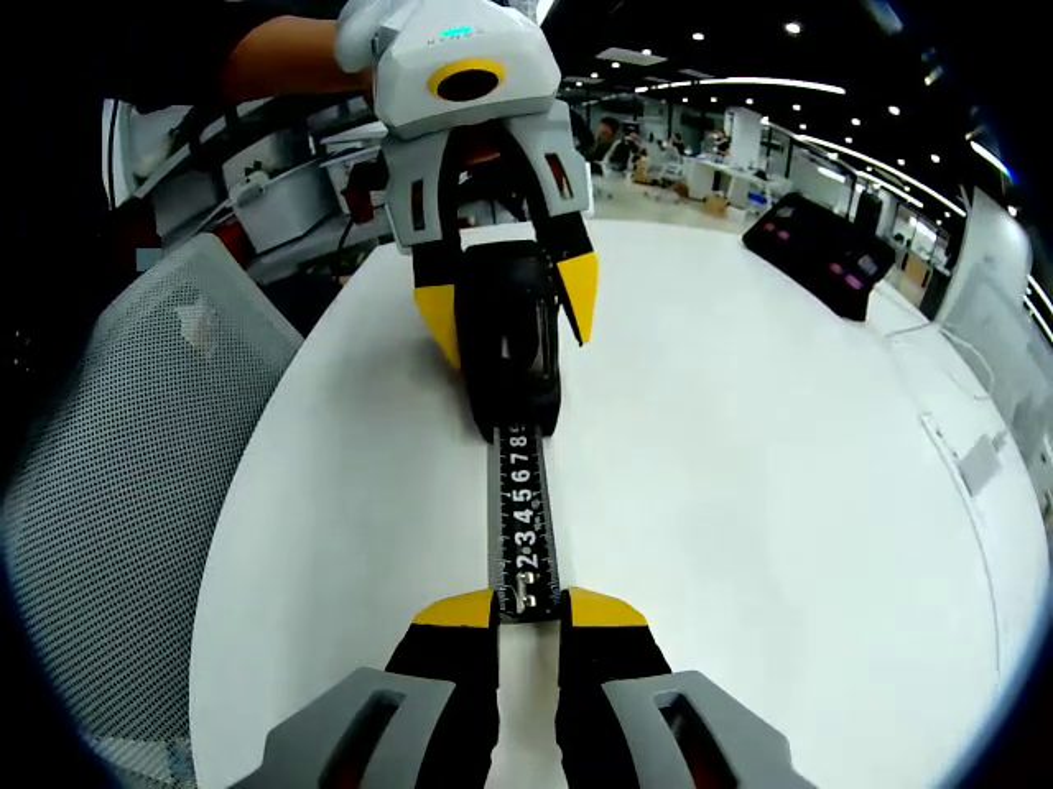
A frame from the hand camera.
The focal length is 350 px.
The width across the tape measure works out to 2.4 cm.
Relative to the camera, the tape measure sits at a depth of 12.2 cm.
